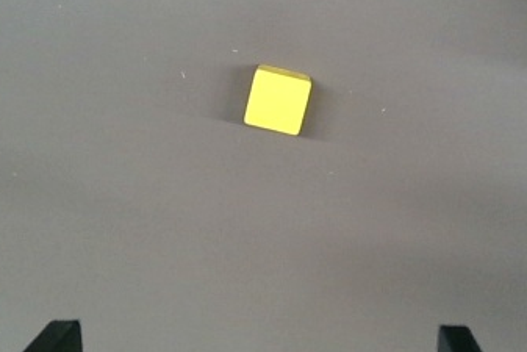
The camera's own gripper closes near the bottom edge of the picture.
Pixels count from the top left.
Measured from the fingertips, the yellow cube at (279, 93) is 15 in away.
